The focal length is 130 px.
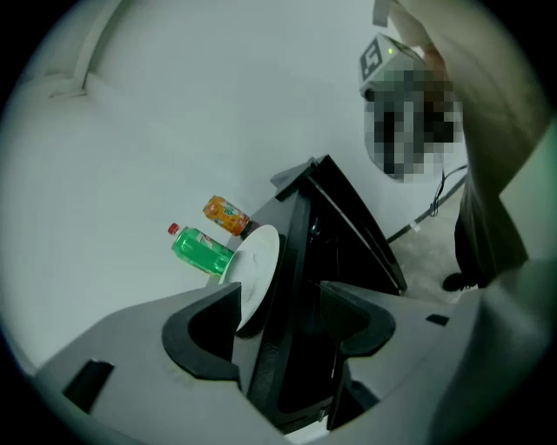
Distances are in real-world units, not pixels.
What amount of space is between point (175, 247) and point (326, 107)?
2.203 ft

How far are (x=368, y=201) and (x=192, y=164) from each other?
957 mm

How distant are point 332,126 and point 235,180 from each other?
504mm

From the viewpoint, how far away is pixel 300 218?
18.2 centimetres

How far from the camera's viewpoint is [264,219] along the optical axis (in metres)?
0.265

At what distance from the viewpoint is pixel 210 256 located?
0.214 m

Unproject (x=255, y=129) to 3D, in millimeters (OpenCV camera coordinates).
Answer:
(-107, -388, 478)

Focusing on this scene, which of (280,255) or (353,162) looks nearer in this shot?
(280,255)

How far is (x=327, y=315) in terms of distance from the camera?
75 millimetres

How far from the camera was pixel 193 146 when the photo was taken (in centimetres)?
50.4

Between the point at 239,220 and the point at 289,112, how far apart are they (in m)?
0.475

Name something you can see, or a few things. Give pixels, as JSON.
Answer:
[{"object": "plate", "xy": [259, 275]}]

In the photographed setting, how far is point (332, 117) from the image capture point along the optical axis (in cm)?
44.1

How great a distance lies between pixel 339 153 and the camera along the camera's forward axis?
1.731ft

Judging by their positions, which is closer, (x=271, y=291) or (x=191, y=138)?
(x=271, y=291)

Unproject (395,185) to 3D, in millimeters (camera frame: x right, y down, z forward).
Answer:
(660, -207, 601)

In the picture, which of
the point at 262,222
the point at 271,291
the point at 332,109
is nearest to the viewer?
the point at 271,291

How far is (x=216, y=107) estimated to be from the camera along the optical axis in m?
0.415
